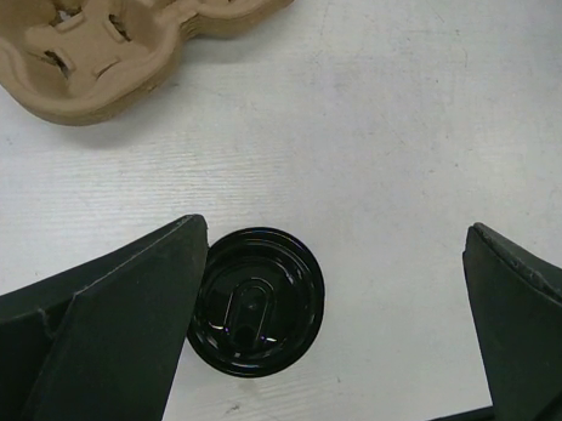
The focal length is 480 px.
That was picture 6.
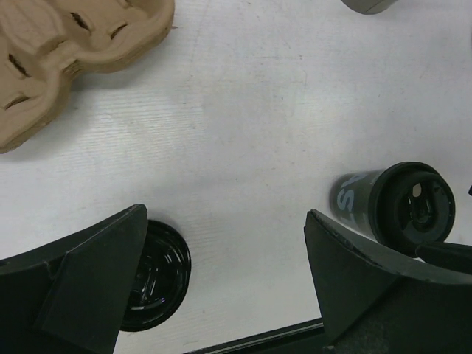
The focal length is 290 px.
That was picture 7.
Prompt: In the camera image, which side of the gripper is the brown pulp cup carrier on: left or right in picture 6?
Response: left

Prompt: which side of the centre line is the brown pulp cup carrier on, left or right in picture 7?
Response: left

